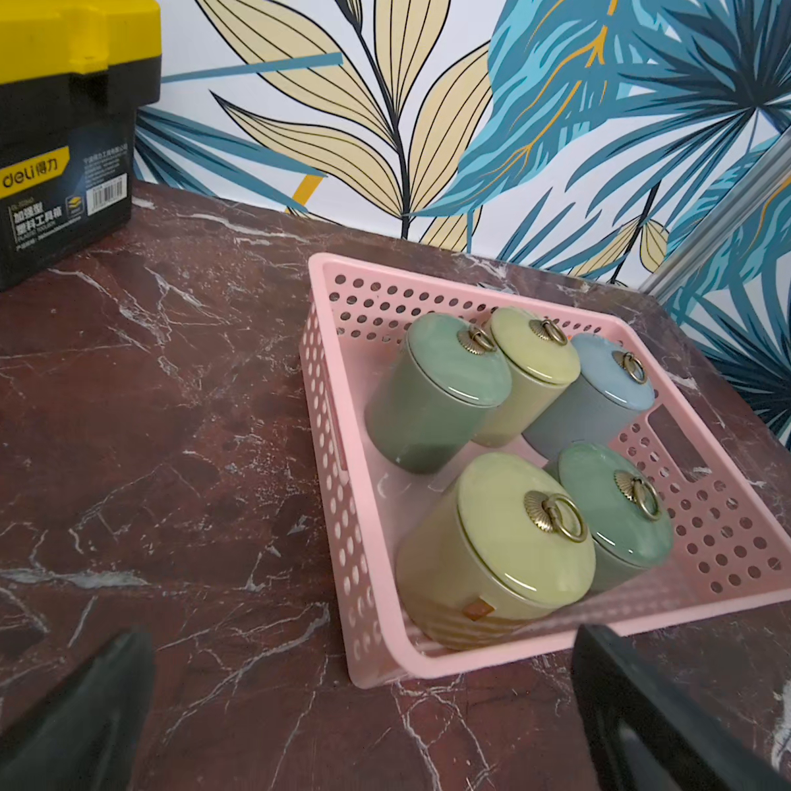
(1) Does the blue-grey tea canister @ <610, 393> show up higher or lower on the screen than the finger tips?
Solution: Higher.
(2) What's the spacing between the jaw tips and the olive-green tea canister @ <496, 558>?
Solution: About 13.3 centimeters.
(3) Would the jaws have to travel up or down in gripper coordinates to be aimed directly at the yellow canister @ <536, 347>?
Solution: Down.
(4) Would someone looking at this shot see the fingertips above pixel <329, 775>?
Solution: Yes.
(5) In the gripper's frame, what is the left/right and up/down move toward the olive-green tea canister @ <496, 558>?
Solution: 6.4 centimeters to the right; 7.2 centimeters down.
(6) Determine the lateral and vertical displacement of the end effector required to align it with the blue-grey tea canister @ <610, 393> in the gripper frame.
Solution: 19.6 centimeters to the right; 6.9 centimeters down.
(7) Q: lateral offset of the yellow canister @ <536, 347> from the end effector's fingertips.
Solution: 13.1 centimeters to the right.
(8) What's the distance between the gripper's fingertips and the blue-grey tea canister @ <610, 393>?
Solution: About 32.4 centimeters.
